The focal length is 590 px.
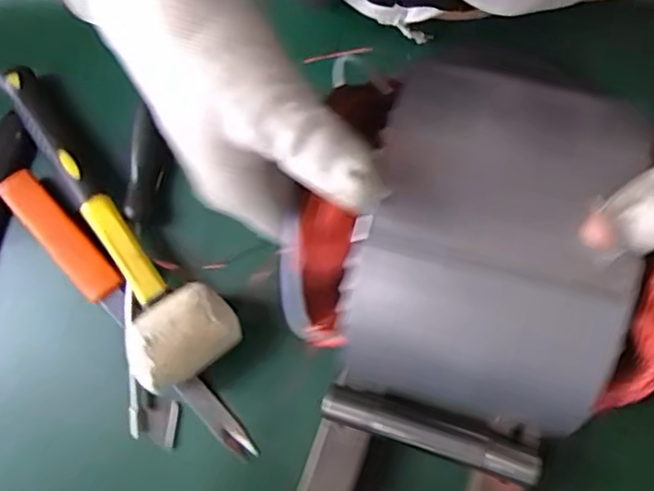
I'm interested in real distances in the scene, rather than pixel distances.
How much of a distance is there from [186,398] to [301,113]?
0.300m

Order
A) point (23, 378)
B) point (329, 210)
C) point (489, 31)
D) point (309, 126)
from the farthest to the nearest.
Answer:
point (23, 378), point (489, 31), point (329, 210), point (309, 126)

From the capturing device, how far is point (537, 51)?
0.452 metres

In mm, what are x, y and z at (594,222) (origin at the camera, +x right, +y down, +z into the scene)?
(93, -8, 192)

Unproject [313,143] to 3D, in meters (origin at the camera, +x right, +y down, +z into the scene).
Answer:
(-0.003, -0.034, 0.190)

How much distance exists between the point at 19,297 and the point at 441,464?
35.1 centimetres

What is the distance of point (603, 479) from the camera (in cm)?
42.2

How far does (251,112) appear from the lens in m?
0.189

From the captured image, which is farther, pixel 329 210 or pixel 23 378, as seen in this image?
pixel 23 378

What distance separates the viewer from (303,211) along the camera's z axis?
232 millimetres

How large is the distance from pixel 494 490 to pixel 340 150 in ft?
0.922

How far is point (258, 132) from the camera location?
0.631 feet

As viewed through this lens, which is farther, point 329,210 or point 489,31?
point 489,31

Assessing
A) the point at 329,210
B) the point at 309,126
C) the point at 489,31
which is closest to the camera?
the point at 309,126

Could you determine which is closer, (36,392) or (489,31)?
(489,31)

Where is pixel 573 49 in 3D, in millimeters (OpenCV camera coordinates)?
(199, -159, 441)

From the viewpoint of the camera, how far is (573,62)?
44.2cm

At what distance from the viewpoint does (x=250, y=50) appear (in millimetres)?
186

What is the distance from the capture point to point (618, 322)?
20.3 cm

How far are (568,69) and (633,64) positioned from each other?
0.162 ft

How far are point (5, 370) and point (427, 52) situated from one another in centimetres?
41.5

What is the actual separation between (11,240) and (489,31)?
0.414 metres

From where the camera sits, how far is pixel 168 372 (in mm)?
401
